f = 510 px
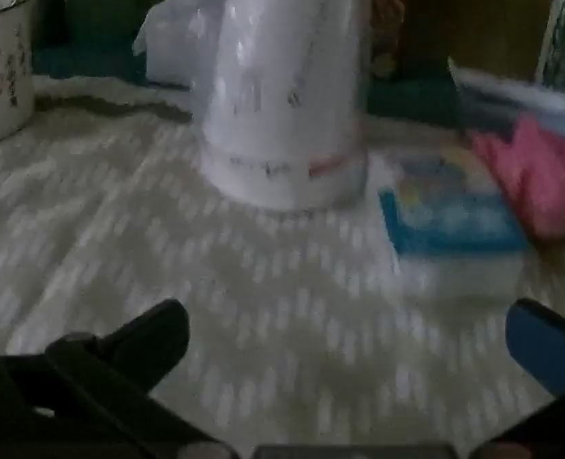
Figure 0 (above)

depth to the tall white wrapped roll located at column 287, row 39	189 millimeters
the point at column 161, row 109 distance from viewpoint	318 millimeters
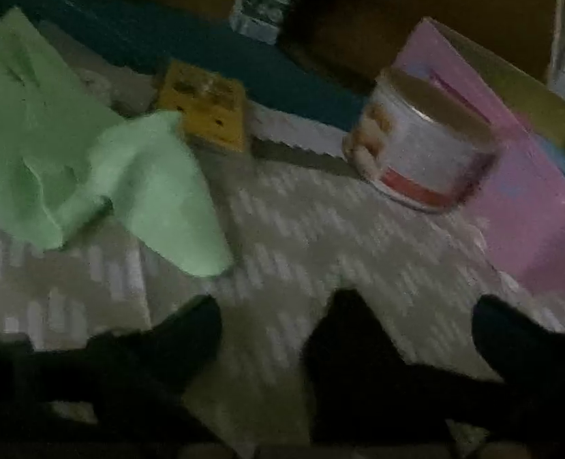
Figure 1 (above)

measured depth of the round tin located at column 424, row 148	262 millimeters
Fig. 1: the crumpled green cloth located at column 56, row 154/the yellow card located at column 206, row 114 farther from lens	The yellow card
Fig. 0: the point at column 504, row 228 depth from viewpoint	195 millimeters
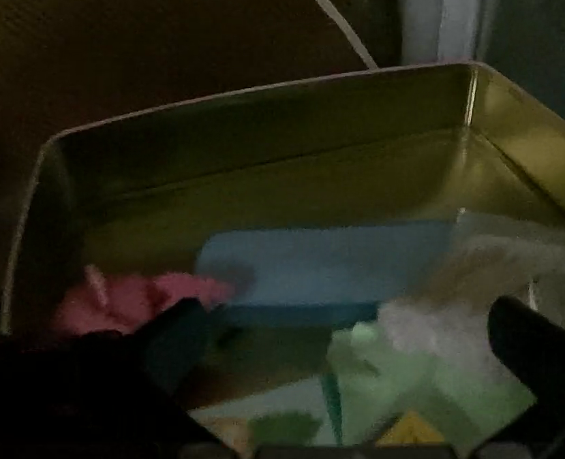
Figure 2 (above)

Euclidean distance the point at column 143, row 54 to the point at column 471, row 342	274 millimeters
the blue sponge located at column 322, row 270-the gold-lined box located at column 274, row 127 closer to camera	The blue sponge
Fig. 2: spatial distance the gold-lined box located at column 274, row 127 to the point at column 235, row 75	64 millimeters
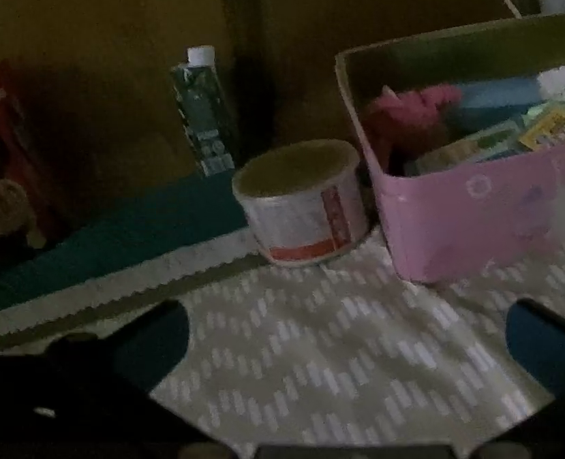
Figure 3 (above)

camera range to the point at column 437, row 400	210 millimeters
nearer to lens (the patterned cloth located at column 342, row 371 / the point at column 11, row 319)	The patterned cloth located at column 342, row 371
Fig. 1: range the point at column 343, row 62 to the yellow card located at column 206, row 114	310 millimeters
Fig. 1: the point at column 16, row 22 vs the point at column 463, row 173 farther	The point at column 463, row 173
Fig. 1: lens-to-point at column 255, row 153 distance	249 millimeters
